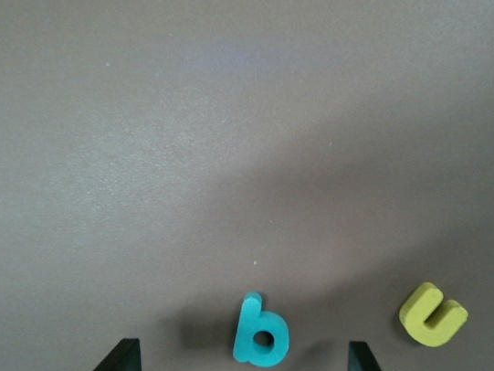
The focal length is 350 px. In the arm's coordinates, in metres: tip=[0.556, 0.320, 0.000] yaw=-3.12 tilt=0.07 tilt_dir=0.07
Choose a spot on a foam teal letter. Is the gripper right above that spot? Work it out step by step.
Foam teal letter: at (255, 320)
Spot straight below the gripper: (247, 349)
Offset right in the picture ≈ 0.004 m
Offset up in the picture ≈ 0.015 m
Picture right, in the arm's axes = (cos(yaw), sin(yaw)) = (cos(-3.12), sin(-3.12)) = (-1.000, -0.022)
Picture up, in the arm's axes = (-sin(yaw), cos(yaw)) = (0.022, -1.000)
Move = offset right × picture right + offset up × picture up = 0.004 × (-1.000, -0.022) + 0.015 × (0.022, -1.000) = (-0.004, -0.015) m
Target = tip + move = (0.556, 0.320) + (-0.004, -0.015) = (0.552, 0.305) m
Length of the move = √((-0.004)² + (-0.015)²) = 0.016 m
Lined up (within 0.02 m)? 0.016 < 0.02, so yes
